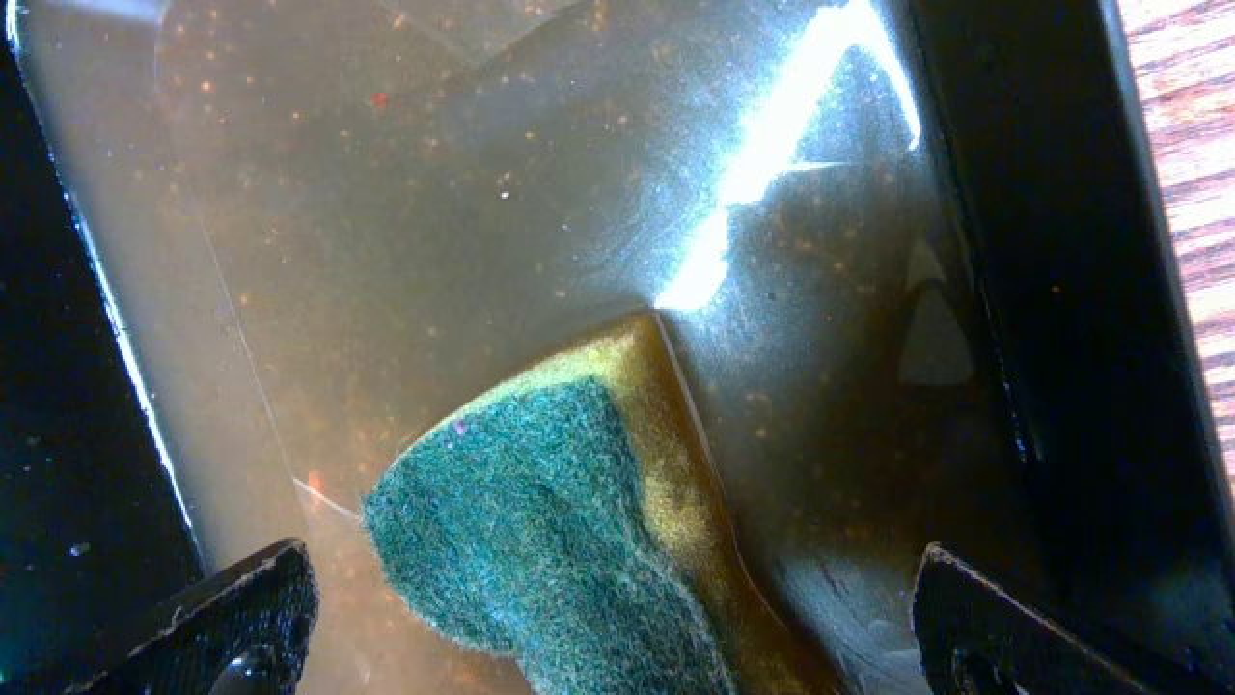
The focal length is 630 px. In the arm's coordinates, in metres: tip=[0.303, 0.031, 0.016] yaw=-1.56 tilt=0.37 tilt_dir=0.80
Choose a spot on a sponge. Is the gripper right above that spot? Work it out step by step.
Sponge: at (550, 531)
Going straight down, the gripper lands at: (624, 548)
Offset right in the image ≈ -0.013 m
Offset up in the image ≈ 0.001 m
Image right, in the arm's axes = (cos(yaw), sin(yaw)) = (cos(-1.56), sin(-1.56)) = (0.011, -1.000)
Image up, in the arm's axes = (-sin(yaw), cos(yaw)) = (1.000, 0.011)
Move = offset right × image right + offset up × image up = -0.013 × (0.011, -1.000) + 0.001 × (1.000, 0.011) = (0.001, 0.013) m
New position = tip + move = (0.303, 0.031) + (0.001, 0.013) = (0.304, 0.044) m
Distance to move = √(0.001² + 0.013²) = 0.013 m
Lined up (within 0.02 m)? 0.013 < 0.02, so yes
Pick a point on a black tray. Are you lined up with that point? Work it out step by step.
Black tray: at (1042, 232)
Going straight down, the gripper lands at: (624, 548)
Offset right in the image ≈ 0.052 m
Offset up in the image ≈ 0.051 m
Image right, in the arm's axes = (cos(yaw), sin(yaw)) = (cos(-1.56), sin(-1.56)) = (0.011, -1.000)
Image up, in the arm's axes = (-sin(yaw), cos(yaw)) = (1.000, 0.011)
Move = offset right × image right + offset up × image up = 0.052 × (0.011, -1.000) + 0.051 × (1.000, 0.011) = (0.052, -0.051) m
New position = tip + move = (0.303, 0.031) + (0.052, -0.051) = (0.355, -0.020) m
Distance to move = √(0.052² + (-0.051)²) = 0.073 m
Lined up (within 0.02 m)? 0.073 ≥ 0.02, so no
